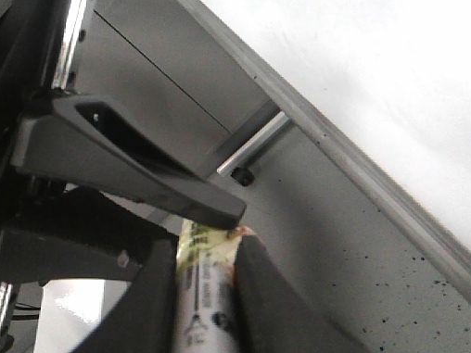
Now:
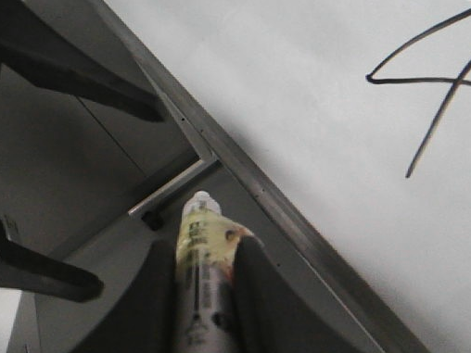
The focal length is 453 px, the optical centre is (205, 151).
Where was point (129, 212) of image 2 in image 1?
[218, 170]
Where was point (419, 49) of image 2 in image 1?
out of view
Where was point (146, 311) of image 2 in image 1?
on the gripper
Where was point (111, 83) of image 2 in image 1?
moved
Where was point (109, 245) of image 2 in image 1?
hidden
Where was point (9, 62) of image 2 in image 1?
moved
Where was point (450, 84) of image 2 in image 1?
out of view
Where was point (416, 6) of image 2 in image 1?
out of view
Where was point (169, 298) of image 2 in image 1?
on the gripper
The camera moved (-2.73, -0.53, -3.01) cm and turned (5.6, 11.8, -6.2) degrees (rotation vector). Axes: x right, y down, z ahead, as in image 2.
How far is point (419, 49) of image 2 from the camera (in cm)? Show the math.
Match in image 1: out of view, so can't triangulate
Depth ≈ 21.1 cm
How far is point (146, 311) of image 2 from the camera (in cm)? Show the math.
Match in image 1: it moves with the camera, so can't triangulate
Depth ≈ 8.0 cm
